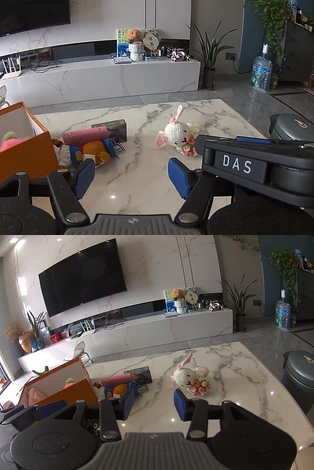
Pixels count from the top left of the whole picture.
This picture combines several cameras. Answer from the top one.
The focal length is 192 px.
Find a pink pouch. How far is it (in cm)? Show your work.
Location: (84, 136)
Endpoints: (63, 141), (109, 133)
Size in the image = √((109 - 63)² + (141 - 133)²) = 47 px
Actual size ≈ 10.6 cm
Distance from the camera = focal length × actual size / size in the image = 192 × 10.6 / 47 = 43.3 cm
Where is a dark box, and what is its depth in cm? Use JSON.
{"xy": [112, 128], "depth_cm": 47.5}
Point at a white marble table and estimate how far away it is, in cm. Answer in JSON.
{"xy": [144, 176], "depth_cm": 40.0}
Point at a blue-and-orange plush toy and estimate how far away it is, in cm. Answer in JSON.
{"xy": [92, 152], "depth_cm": 38.6}
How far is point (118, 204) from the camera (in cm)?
33.6
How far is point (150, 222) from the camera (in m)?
0.060
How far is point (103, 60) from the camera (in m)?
1.718
